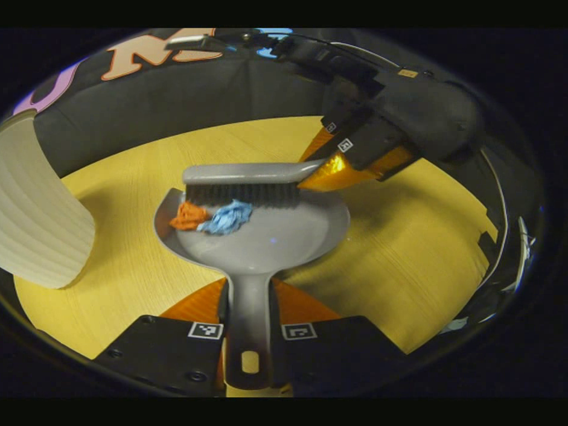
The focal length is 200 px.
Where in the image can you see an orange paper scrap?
(188, 216)

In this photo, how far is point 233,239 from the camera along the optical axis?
0.186m

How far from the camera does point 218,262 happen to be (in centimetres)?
16.5

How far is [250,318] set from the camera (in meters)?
0.101

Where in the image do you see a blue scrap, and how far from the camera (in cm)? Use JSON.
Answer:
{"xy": [229, 218], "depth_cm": 19.1}

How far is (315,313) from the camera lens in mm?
91

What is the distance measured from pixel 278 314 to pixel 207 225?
0.132 m

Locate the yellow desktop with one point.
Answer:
[411,249]

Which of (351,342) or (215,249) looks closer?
(351,342)

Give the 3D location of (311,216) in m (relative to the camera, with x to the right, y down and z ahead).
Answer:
(0.031, 0.005, 0.216)

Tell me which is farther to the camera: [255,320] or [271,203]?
[271,203]

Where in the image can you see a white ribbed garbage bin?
(28, 213)

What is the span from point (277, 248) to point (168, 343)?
144 millimetres

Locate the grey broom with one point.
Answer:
[245, 183]

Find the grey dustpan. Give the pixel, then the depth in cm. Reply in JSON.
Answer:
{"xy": [278, 237], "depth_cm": 19.4}

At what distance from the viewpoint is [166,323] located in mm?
61

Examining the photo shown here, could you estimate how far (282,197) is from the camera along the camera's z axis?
0.216m

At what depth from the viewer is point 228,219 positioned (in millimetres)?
190

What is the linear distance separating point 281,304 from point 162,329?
0.222ft

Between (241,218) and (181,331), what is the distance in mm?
152

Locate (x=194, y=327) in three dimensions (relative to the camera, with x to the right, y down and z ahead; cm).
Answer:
(-3.7, 5.8, 6.3)

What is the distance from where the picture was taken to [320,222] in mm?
212

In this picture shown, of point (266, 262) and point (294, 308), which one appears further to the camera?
point (266, 262)
